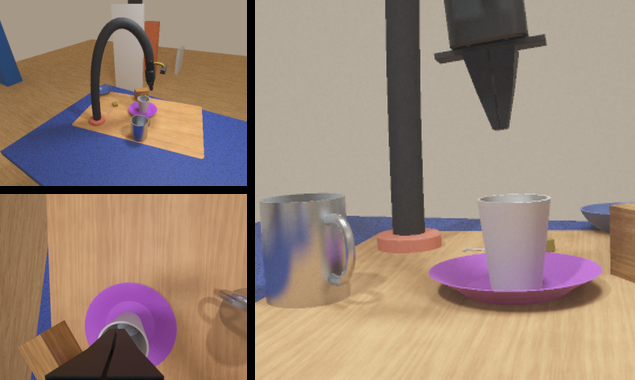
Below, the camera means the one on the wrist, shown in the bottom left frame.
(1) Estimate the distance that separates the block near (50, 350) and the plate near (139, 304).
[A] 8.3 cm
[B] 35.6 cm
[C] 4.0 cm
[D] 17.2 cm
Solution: D
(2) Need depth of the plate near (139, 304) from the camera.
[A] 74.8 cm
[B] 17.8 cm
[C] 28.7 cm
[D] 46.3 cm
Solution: C
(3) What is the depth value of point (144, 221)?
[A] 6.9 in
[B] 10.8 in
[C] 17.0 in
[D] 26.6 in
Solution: B
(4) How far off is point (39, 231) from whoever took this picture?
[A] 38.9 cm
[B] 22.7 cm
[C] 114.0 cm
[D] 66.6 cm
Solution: C
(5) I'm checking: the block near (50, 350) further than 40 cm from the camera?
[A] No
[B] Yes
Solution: A
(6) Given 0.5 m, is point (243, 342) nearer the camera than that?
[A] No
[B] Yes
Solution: B
